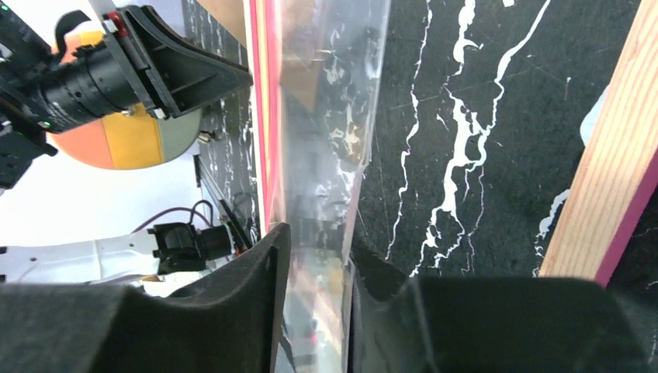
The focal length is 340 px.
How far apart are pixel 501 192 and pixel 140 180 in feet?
2.795

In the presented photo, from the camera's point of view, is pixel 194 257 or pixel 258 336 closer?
pixel 258 336

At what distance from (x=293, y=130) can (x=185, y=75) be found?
0.118 metres

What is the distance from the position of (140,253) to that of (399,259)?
18.51 inches

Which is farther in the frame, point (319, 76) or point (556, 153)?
point (319, 76)

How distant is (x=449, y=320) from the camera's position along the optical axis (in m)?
0.031

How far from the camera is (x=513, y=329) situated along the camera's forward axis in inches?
1.22

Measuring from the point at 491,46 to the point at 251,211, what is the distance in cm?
45.0

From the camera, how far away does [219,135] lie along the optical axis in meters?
0.620

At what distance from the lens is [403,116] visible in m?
0.206

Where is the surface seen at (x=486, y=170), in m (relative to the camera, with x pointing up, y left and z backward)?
(0.010, -0.077, -0.165)

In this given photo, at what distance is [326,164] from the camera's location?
0.297 m

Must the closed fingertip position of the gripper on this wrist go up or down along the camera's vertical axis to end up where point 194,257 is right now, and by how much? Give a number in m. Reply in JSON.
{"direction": "down", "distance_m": 0.101}

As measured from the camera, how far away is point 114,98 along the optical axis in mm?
320

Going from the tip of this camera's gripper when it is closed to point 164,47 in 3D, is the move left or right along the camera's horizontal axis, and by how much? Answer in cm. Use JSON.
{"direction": "left", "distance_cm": 14.5}

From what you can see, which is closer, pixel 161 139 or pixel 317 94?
pixel 317 94

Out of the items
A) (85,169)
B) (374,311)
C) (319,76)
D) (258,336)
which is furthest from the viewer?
(85,169)

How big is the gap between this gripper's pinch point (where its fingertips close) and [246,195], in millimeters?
409

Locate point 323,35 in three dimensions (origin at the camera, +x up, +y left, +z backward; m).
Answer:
(0.118, 0.004, -0.255)

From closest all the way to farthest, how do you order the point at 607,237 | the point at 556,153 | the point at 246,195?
1. the point at 607,237
2. the point at 556,153
3. the point at 246,195

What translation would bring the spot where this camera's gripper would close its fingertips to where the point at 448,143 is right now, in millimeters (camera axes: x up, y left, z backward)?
(43, -72, -33)

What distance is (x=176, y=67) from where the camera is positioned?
1.054 feet

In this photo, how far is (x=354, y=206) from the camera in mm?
275

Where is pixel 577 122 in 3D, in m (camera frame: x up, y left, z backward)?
(0.026, -0.095, -0.127)

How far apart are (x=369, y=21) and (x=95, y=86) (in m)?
0.261

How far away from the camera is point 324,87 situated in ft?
0.894

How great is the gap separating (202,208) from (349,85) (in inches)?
31.08
